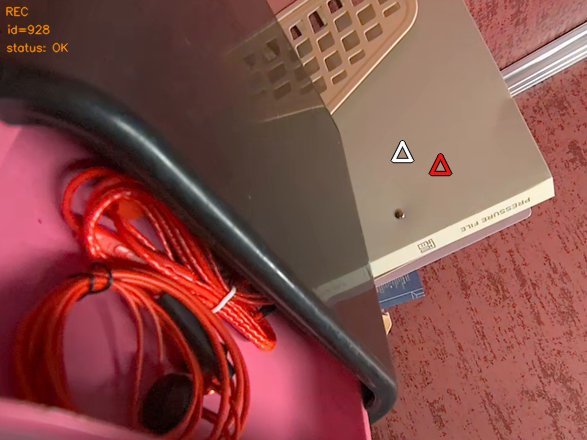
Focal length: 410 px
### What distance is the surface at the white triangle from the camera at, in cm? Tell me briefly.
It's 35.0 centimeters away.

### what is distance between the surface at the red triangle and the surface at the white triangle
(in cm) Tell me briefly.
Somewhere around 3.4 centimeters.

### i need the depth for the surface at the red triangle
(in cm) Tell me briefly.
Roughly 33.2 centimeters from the viewpoint.

